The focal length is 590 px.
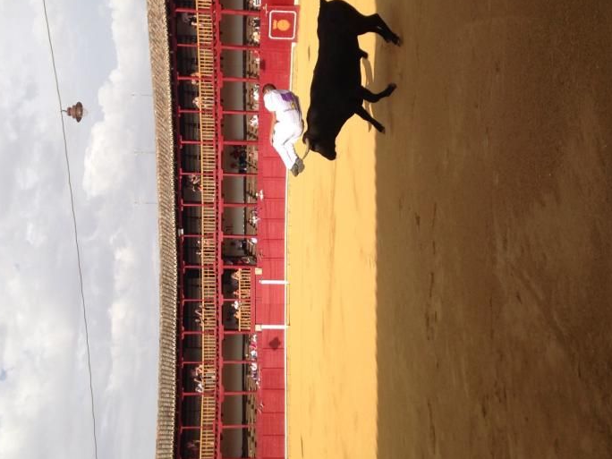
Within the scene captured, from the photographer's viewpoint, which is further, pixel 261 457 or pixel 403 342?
pixel 261 457

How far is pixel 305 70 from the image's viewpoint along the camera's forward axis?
10.6 metres

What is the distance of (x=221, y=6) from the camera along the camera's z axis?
439 inches

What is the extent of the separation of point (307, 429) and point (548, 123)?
8199 millimetres

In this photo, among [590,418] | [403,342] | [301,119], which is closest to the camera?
[590,418]

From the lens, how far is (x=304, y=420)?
34.3ft

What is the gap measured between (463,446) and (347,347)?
3541 mm

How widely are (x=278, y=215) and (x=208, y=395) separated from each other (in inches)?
157

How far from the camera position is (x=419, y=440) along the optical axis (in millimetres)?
5238

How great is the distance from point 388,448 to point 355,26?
4.32 meters

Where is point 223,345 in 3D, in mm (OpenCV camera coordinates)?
(-1750, 2457, 12621)

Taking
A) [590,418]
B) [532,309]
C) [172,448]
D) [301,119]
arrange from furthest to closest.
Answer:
[172,448]
[301,119]
[532,309]
[590,418]

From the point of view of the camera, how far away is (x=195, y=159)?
472 inches

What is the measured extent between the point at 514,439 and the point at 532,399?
0.37m

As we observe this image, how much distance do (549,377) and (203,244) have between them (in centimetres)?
949

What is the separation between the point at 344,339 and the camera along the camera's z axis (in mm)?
7973

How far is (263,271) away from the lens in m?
12.3

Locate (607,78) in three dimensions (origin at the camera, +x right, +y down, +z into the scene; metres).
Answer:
(1.43, -0.72, 2.71)

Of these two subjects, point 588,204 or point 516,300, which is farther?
point 516,300

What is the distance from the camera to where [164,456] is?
1172cm

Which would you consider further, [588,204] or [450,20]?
[450,20]

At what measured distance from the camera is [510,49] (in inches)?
143

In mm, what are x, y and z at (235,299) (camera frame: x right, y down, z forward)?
(-1463, 1450, 12378)
